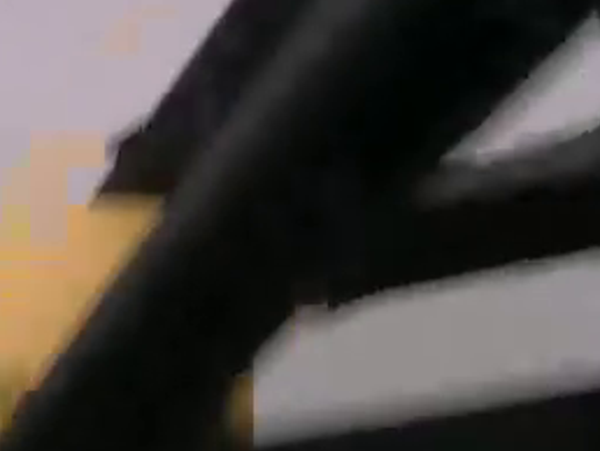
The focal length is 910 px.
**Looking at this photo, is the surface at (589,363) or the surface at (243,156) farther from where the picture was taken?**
The surface at (589,363)

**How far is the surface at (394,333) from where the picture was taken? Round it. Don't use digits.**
Twenty-eight centimetres

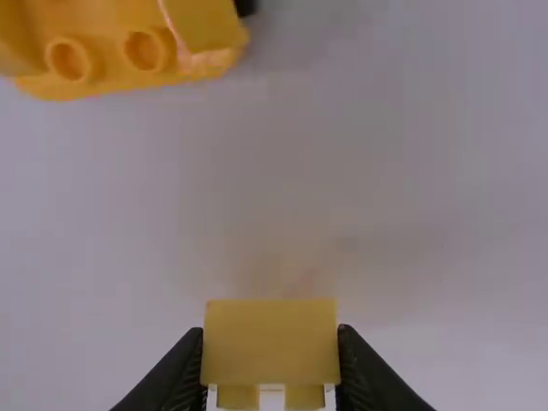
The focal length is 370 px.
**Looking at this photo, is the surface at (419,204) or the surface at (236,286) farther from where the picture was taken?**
The surface at (236,286)

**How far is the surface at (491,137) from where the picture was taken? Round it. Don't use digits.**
Ten centimetres

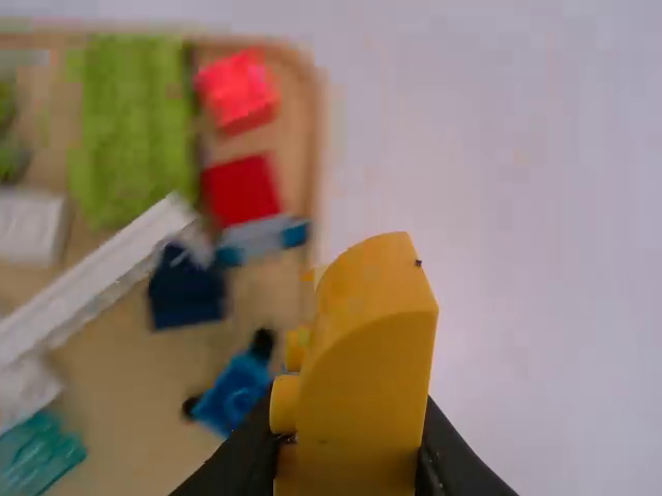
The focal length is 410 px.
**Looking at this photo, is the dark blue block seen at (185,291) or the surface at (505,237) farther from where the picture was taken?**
The surface at (505,237)

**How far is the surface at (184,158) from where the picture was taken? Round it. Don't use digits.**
Eighteen centimetres

